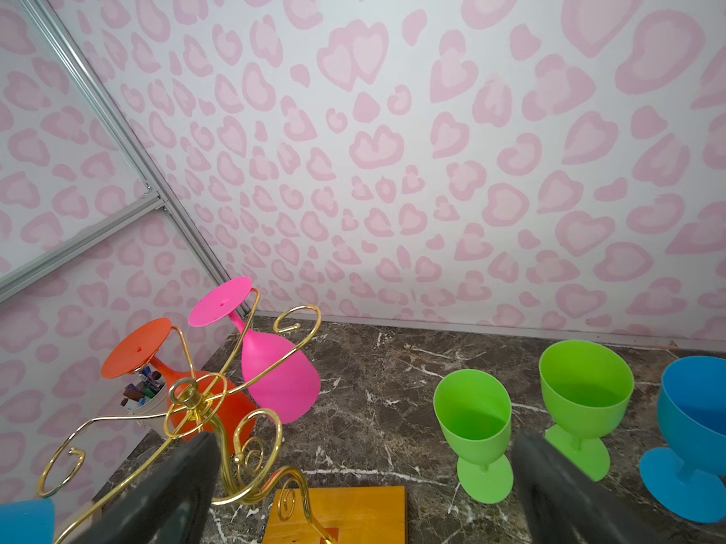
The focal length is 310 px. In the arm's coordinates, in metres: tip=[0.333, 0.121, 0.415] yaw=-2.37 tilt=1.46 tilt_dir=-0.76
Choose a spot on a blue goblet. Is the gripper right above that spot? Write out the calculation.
Blue goblet: pixel (715, 393)
Going straight down, the gripper lands: below the image
Error right in the image ≈ 0.284 m
Error up in the image ≈ 0.139 m
Image right, in the arm's axes = (cos(yaw), sin(yaw)) = (cos(-2.37), sin(-2.37)) = (-0.717, -0.697)
Image up, in the arm's axes = (-sin(yaw), cos(yaw)) = (0.697, -0.717)
Move = error right × image right + error up × image up = 0.284 × (-0.717, -0.697) + 0.139 × (0.697, -0.717) = (-0.107, -0.298) m
Goal = tip + move = (0.333, 0.121) + (-0.107, -0.298) = (0.226, -0.177) m
Length of the move = √((-0.107)² + (-0.298)²) = 0.317 m
Lined up (within 0.02 m)? 0.317 ≥ 0.02, so no
